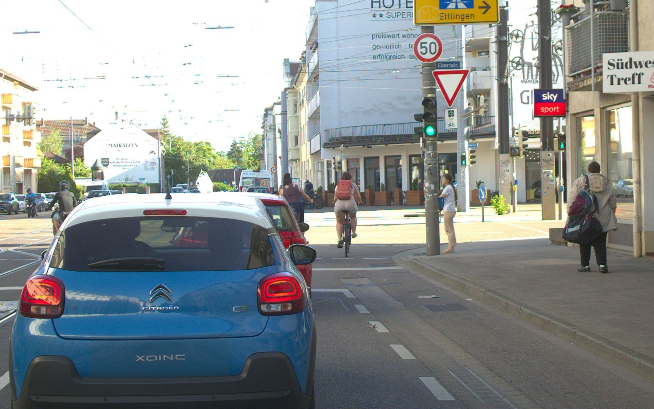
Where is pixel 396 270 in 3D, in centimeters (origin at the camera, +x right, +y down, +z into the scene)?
(129, 125, 2101)

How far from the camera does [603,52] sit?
1912cm

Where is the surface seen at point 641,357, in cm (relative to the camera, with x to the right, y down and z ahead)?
(256, 126, 944)

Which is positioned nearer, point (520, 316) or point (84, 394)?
point (84, 394)

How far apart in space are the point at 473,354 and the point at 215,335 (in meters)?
5.05

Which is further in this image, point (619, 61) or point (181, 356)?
point (619, 61)

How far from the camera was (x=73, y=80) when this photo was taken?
41.3 metres

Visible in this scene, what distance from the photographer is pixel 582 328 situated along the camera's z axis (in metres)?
11.3

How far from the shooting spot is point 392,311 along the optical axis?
1493 cm

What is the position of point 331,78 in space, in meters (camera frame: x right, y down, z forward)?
(0.45, -7.67, 73.99)

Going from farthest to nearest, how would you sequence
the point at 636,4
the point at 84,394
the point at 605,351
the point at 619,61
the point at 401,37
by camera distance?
the point at 401,37 > the point at 636,4 > the point at 619,61 > the point at 605,351 > the point at 84,394

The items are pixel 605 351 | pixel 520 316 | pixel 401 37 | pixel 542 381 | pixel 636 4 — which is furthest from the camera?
pixel 401 37

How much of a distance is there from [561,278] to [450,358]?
6.09m

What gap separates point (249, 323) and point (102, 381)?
2.67ft

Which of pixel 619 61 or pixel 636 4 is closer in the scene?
pixel 619 61

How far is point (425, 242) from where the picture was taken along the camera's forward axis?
95.3 feet

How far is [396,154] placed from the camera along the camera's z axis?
237 feet

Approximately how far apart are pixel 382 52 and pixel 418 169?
27.9 ft

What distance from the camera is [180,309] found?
6.10m

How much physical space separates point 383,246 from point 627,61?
10.8m

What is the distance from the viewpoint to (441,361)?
10.3 metres

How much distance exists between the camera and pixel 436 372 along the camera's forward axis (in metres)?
9.73

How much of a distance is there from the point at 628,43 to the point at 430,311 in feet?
23.2
